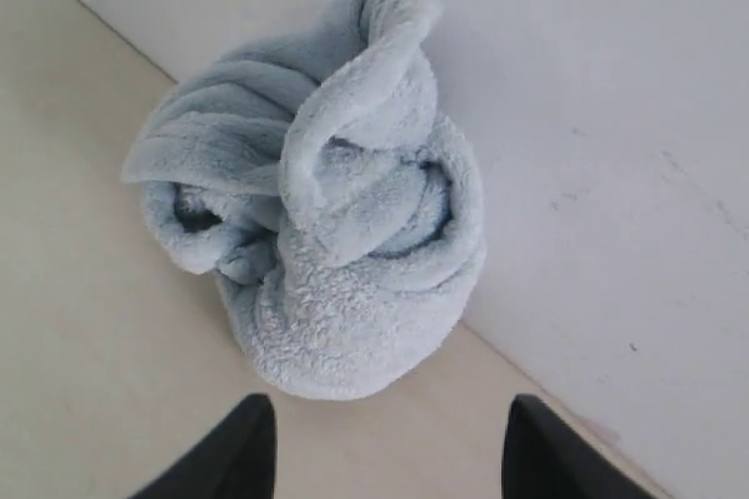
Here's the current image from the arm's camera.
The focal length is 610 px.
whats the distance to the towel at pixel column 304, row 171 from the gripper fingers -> around 109 mm
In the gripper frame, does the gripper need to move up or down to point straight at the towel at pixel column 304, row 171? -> up
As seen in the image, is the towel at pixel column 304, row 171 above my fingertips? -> yes
